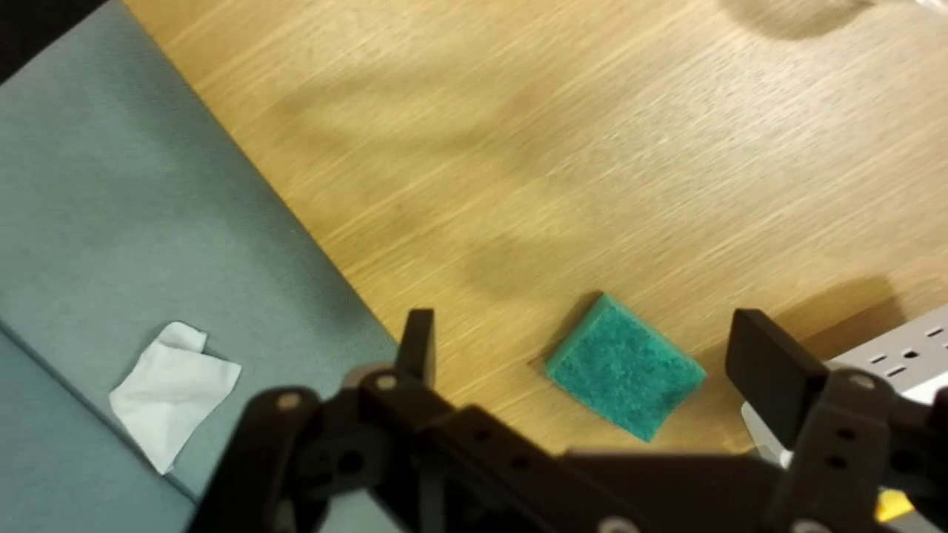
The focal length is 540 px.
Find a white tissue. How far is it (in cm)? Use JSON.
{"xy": [174, 393], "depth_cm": 63.1}
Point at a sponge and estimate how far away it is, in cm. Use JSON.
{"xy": [626, 370], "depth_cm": 34.0}
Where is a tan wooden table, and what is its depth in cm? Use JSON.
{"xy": [444, 186], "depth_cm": 31.0}
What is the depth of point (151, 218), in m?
0.575
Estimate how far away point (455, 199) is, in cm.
31.2
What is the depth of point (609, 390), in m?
0.345
